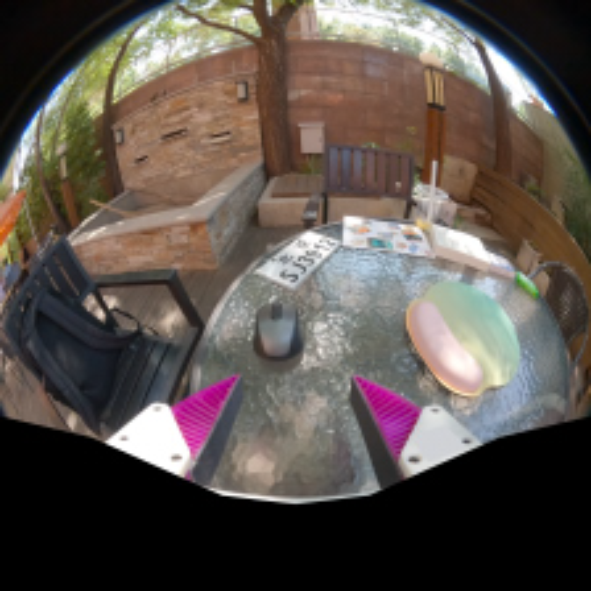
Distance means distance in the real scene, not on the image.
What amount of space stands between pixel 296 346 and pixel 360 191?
1.044 meters

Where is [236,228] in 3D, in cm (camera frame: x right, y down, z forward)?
(-53.2, -59.3, 195.4)

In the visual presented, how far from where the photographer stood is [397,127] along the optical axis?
2.375 meters

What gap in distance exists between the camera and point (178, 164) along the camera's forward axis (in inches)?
108.08

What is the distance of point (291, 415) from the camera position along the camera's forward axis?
0.227m

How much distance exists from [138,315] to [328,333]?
5.203 ft

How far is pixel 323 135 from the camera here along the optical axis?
2502 millimetres

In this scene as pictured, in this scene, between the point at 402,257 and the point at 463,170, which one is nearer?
the point at 402,257

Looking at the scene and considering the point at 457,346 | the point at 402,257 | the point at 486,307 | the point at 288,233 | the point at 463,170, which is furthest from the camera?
the point at 463,170

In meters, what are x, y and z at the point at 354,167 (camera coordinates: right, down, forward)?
(0.298, -0.643, 1.014)

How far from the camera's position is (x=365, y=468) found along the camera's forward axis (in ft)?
0.571

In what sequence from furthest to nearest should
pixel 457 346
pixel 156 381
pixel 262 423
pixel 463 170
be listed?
pixel 463 170 > pixel 156 381 > pixel 457 346 > pixel 262 423

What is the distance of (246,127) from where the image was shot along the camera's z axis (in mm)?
2396

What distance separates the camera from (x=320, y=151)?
266.6cm

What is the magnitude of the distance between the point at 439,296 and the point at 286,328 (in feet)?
0.878

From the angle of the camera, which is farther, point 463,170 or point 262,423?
point 463,170

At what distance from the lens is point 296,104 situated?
2.320 metres

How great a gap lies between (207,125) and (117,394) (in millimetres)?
3291

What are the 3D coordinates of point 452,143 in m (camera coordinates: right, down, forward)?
(2.371, -2.286, 2.246)

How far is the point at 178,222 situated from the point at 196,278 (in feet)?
1.452

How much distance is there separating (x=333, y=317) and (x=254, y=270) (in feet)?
0.578

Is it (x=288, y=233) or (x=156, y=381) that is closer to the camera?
(x=156, y=381)

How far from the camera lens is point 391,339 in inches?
11.56
